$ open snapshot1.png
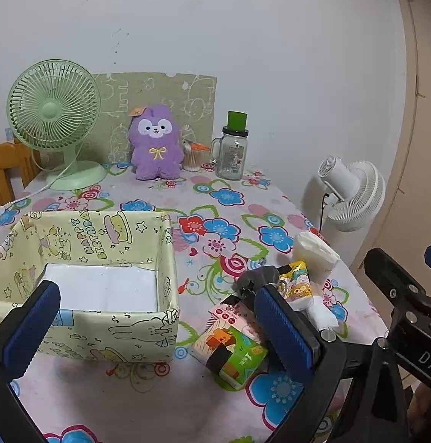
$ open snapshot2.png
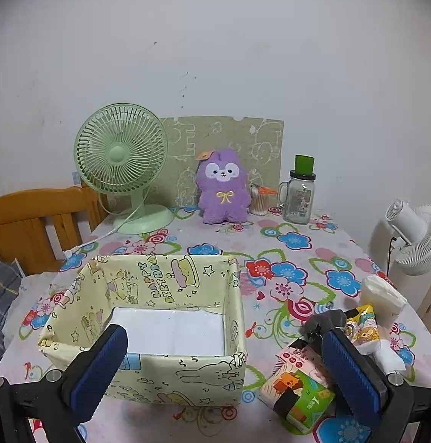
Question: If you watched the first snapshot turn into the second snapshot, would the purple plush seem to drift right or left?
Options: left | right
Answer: right

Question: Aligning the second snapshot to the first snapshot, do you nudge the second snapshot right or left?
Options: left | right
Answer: left

